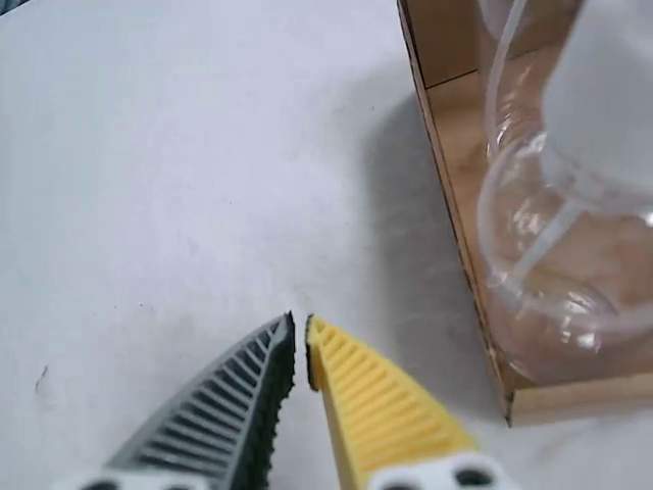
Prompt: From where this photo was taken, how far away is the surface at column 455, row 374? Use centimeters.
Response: 16 cm from the camera.

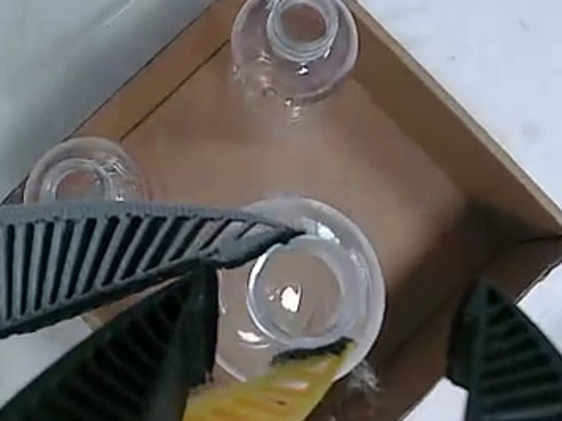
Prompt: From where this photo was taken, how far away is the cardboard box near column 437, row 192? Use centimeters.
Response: 32 cm from the camera.

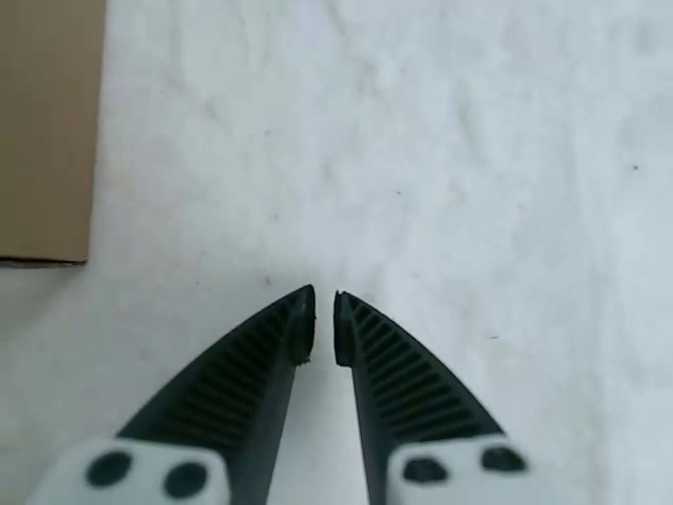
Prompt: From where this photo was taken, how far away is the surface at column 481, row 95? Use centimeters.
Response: 18 cm from the camera.

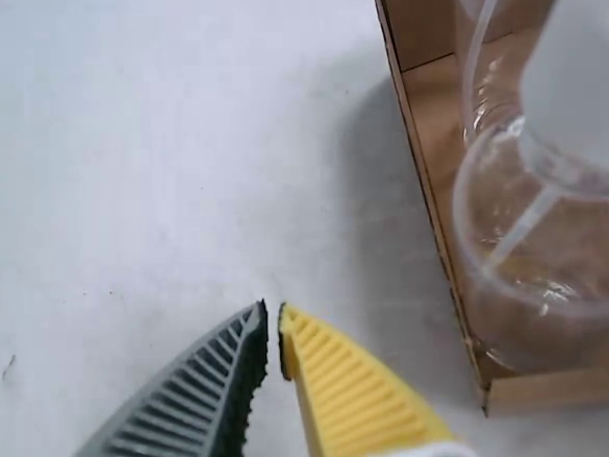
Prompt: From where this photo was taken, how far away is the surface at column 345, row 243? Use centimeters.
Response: 19 cm from the camera.

